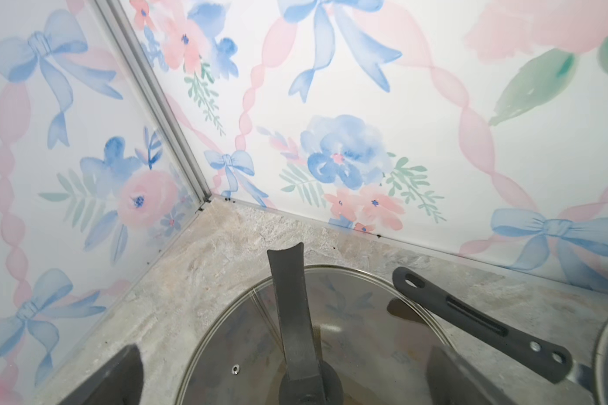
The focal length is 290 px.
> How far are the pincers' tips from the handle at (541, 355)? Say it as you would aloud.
Thirteen inches
